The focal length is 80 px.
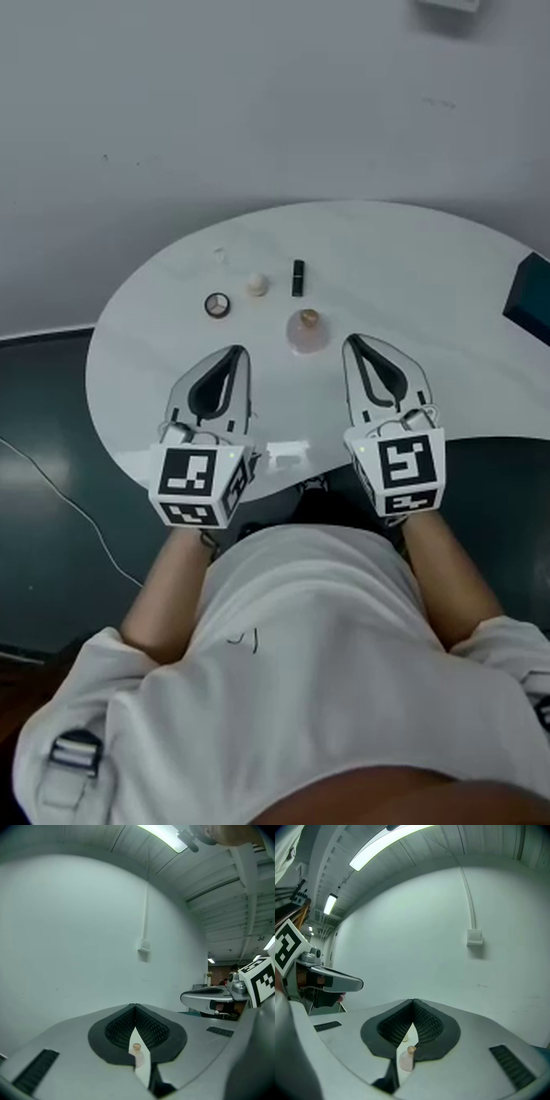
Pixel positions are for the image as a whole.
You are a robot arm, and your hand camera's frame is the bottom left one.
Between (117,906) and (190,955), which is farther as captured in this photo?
(190,955)

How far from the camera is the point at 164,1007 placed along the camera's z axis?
74.7cm

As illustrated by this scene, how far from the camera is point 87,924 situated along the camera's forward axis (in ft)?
1.40

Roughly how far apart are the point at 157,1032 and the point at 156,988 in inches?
25.95

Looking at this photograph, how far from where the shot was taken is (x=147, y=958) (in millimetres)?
649

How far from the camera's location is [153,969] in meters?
0.68

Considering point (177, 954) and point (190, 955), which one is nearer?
point (177, 954)

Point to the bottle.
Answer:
[136, 1053]

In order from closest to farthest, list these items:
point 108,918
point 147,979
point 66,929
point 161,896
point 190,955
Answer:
point 66,929 < point 108,918 < point 147,979 < point 161,896 < point 190,955

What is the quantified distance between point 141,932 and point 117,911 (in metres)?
0.25

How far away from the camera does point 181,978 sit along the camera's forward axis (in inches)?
35.88

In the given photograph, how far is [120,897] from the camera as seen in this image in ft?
1.78

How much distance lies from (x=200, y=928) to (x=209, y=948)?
226.2 cm

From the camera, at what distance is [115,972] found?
0.51 m

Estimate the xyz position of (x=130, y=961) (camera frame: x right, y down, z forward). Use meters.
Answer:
(-0.051, -0.006, 0.568)

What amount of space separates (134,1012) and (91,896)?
0.70 metres

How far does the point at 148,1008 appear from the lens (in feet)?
0.31

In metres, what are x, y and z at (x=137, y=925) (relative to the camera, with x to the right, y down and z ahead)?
(-0.001, -0.293, 0.613)
